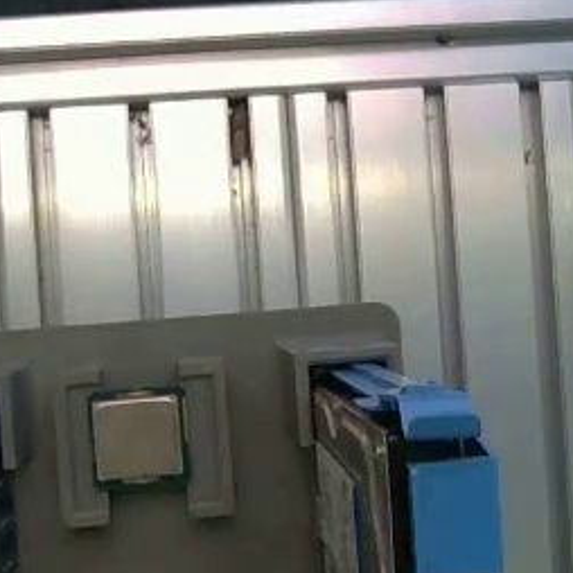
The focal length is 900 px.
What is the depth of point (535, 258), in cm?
36.8
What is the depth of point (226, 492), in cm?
33.9
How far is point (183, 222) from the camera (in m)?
0.360
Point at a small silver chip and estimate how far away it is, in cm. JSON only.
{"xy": [138, 436], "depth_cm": 33.6}
